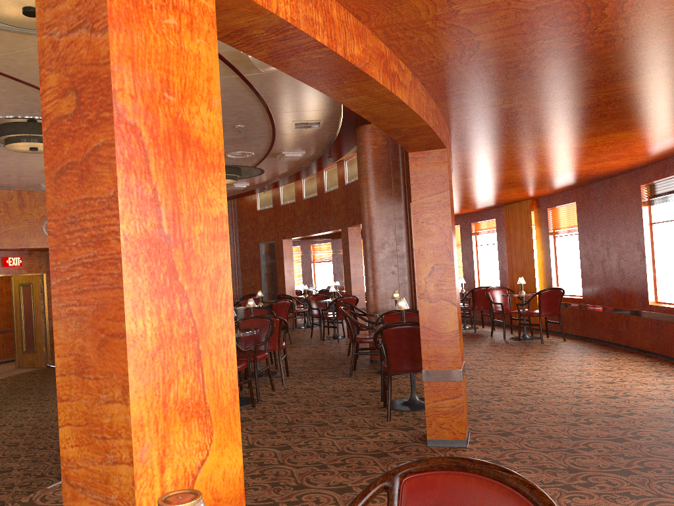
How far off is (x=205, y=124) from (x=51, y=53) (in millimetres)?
378

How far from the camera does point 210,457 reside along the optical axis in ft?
4.66

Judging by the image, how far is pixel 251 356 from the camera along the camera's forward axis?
19.3 feet

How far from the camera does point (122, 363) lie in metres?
1.25

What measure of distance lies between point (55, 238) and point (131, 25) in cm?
52

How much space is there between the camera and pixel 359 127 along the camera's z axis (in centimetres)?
776

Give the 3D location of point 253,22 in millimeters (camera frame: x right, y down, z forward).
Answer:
(-263, -747, 1830)

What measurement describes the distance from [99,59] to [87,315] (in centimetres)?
56

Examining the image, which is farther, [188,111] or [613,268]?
[613,268]

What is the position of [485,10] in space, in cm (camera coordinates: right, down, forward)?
(59, -99, 231)

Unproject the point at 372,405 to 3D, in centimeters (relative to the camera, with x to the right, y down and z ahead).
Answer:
(33, 133, 537)

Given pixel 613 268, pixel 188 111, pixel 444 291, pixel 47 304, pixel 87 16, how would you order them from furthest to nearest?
pixel 47 304 → pixel 613 268 → pixel 444 291 → pixel 188 111 → pixel 87 16

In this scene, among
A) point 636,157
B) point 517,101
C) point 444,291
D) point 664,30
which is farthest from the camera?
point 636,157

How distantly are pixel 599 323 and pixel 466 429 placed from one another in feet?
16.5

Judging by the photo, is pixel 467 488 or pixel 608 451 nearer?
pixel 467 488

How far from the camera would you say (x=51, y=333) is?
12.3 meters

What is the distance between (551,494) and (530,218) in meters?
7.39

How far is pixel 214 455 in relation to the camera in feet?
4.70

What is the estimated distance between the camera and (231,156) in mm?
9448

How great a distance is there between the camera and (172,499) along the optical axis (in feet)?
2.55

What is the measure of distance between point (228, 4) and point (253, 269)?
12.9m

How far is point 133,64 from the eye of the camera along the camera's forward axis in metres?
1.30

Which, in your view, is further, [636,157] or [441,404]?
[636,157]
